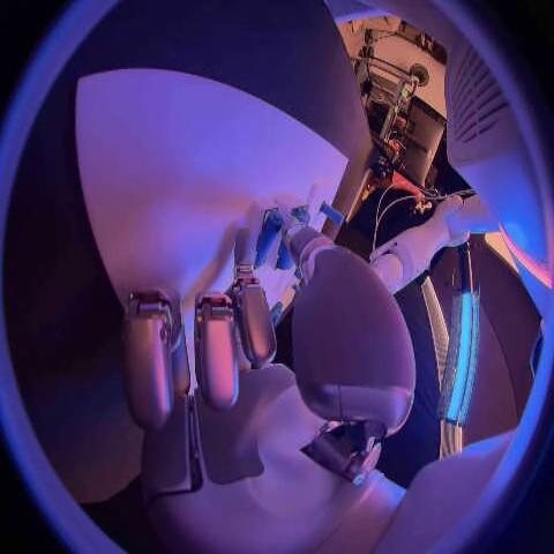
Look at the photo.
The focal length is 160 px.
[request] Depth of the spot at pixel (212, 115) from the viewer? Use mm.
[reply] 63 mm
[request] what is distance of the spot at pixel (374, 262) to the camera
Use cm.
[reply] 36.9 cm
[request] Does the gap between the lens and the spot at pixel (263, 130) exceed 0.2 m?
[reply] no
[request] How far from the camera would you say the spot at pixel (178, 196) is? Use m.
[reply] 0.072 m
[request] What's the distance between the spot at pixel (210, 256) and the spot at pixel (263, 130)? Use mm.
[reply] 87 mm
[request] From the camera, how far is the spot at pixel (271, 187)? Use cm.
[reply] 13.5 cm
